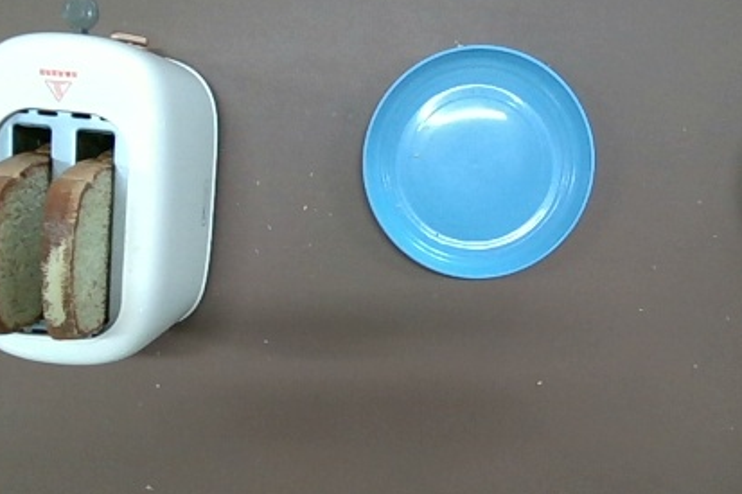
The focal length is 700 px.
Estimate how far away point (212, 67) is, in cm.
60.2
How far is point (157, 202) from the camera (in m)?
0.47
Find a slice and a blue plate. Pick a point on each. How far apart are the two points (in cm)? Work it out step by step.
Slice: at (4, 200), depth ~ 40.1 cm
Blue plate: at (478, 157), depth ~ 61.0 cm
Offset across the image ~ 30.8 cm
Depth offset = 61.0 - 40.1 = 20.9 cm
Total distance = sqrt(offset across the image**2 + depth offset**2) = sqrt(30.8**2 + 20.9**2) = 37.2 cm
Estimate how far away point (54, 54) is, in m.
0.44
